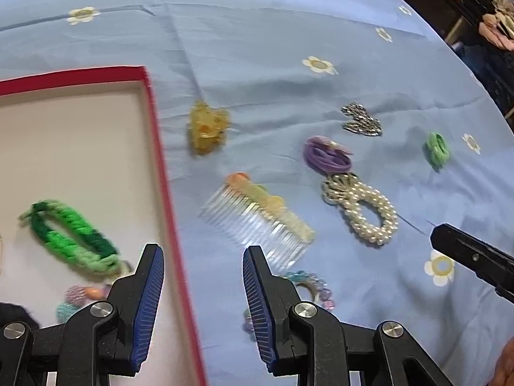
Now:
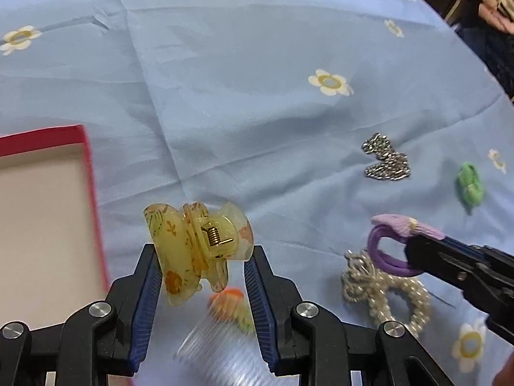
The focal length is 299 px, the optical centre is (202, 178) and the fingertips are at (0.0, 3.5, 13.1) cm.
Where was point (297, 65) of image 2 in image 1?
[294, 51]
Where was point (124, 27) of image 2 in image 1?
[166, 15]
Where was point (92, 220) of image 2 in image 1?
[147, 128]
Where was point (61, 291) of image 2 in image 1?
[118, 178]
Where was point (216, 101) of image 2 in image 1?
[234, 67]
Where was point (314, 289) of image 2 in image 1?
[299, 187]
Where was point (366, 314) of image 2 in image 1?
[342, 214]
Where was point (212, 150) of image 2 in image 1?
[230, 94]
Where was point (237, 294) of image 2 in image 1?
[245, 177]
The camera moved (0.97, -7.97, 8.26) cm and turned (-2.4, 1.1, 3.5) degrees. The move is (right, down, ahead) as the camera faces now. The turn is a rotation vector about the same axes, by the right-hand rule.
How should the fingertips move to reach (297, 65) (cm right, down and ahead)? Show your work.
Same point in image 1: (294, 51)
Lens distortion: too large to triangulate
Depth ≈ 28.6 cm
Right of the camera ≈ 9.9 cm
Down from the camera ≈ -11.8 cm
From the fingertips = (right, down, depth) - fingertips = (9.9, -11.8, 28.6) - (0.0, 3.5, 13.1) = (9.9, -15.3, 15.5) cm
Between the fingers? no
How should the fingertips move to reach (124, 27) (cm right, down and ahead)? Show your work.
Same point in image 1: (166, 15)
Lens distortion: too large to triangulate
Depth ≈ 27.1 cm
Right of the camera ≈ -8.0 cm
Down from the camera ≈ -15.4 cm
From the fingertips = (right, down, depth) - fingertips = (-8.0, -15.4, 27.1) - (0.0, 3.5, 13.1) = (-8.0, -18.9, 14.0) cm
Between the fingers? no
